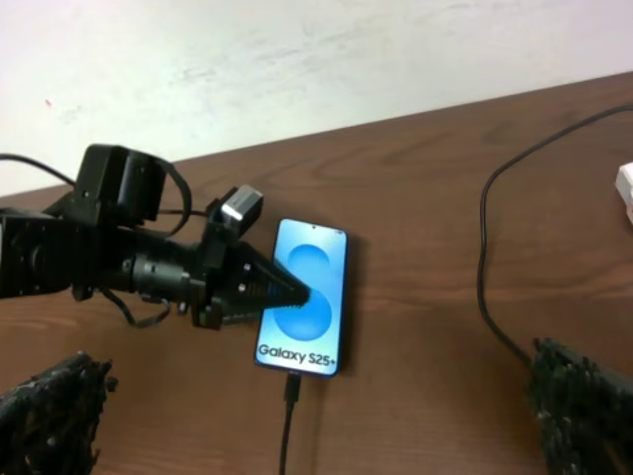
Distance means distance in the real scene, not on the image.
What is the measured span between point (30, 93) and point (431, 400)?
77.0cm

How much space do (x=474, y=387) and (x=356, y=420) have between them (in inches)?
4.05

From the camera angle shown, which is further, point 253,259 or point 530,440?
point 253,259

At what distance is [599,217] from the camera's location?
1.419 feet

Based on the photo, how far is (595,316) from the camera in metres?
0.37

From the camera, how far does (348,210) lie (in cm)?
55.2

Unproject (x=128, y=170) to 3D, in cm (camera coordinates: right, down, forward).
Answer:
(-16.3, -5.8, 36.5)

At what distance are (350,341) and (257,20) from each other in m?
0.44

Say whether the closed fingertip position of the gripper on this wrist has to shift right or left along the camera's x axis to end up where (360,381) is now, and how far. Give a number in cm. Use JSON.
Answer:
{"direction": "right", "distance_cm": 4.3}

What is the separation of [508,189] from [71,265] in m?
0.45

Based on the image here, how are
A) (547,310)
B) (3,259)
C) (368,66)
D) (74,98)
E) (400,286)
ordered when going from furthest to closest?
1. (74,98)
2. (368,66)
3. (400,286)
4. (547,310)
5. (3,259)

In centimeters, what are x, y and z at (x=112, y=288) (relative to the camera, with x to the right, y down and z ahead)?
(-17.6, 4.4, 36.4)

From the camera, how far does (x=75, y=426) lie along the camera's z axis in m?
0.08

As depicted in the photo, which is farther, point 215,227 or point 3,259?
point 215,227

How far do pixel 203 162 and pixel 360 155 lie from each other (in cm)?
29.1

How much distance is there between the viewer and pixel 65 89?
2.256ft

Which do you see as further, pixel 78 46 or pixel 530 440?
pixel 78 46

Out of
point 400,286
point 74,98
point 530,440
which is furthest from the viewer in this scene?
point 74,98

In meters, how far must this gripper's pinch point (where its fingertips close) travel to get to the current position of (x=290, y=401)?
0.31

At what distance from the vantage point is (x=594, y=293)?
38.3 centimetres

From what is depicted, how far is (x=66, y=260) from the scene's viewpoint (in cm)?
31.8

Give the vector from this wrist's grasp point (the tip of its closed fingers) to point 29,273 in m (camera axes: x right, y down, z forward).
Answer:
(-0.199, -0.009, 0.198)

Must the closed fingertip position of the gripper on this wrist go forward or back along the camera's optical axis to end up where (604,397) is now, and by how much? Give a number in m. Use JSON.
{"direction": "back", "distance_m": 0.021}

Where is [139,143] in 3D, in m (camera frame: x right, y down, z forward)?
(-0.316, -0.168, 0.751)

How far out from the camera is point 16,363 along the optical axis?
55.3 centimetres

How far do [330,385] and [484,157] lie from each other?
13.38 inches

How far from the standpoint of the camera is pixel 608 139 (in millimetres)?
497
